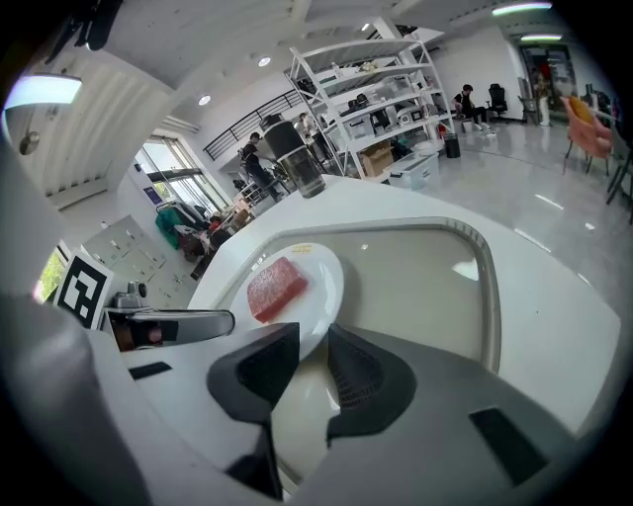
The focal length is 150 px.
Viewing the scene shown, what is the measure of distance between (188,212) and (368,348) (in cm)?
376.0

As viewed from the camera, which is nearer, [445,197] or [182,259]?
[445,197]

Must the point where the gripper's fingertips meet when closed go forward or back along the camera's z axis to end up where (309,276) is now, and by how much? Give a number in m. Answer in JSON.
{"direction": "forward", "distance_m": 0.039}

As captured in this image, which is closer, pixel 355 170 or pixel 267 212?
pixel 267 212

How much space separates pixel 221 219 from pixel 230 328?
3214 mm

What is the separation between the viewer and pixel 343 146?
1.66m

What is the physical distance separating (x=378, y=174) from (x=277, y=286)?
2059 mm

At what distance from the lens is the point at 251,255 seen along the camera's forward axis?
0.31 meters

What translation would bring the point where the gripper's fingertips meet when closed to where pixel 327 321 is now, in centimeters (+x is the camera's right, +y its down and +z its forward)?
(1.7, 0.3, 0.7)

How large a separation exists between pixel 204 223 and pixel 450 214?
149.92 inches

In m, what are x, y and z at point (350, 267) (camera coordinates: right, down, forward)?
(0.039, 0.018, 0.163)

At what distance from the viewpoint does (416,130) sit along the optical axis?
86.09 inches

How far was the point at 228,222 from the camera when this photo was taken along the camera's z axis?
2677mm

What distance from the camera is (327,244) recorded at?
215mm

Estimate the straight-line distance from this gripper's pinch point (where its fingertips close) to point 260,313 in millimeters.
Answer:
53

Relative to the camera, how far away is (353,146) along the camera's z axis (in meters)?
1.46

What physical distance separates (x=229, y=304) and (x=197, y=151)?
7.32m

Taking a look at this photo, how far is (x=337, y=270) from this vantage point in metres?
0.13

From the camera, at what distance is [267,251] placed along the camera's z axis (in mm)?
303

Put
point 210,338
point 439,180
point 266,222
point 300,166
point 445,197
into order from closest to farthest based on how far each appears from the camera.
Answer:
point 210,338 → point 300,166 → point 266,222 → point 445,197 → point 439,180

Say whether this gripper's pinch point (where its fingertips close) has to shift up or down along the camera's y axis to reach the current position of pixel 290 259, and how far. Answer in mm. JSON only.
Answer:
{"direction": "up", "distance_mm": 44}

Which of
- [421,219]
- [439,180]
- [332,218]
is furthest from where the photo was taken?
[439,180]

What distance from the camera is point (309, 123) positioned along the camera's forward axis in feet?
10.79

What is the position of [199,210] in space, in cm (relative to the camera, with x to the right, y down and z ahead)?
(-281.0, -98.0, 301.5)

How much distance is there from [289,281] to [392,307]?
9.3 cm

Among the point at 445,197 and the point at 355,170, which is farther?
the point at 355,170

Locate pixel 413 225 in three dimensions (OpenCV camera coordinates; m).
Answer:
(0.113, -0.030, 0.153)
